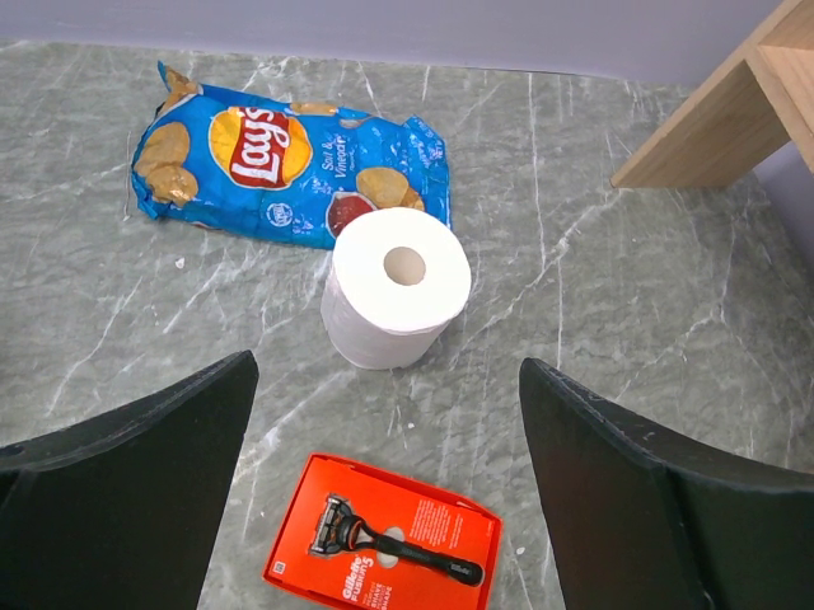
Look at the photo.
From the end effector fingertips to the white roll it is 26.4 centimetres.
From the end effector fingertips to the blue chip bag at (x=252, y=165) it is 37.9 centimetres.
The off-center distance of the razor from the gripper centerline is 4.2 centimetres to the left.
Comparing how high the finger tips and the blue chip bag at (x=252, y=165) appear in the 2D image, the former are lower.
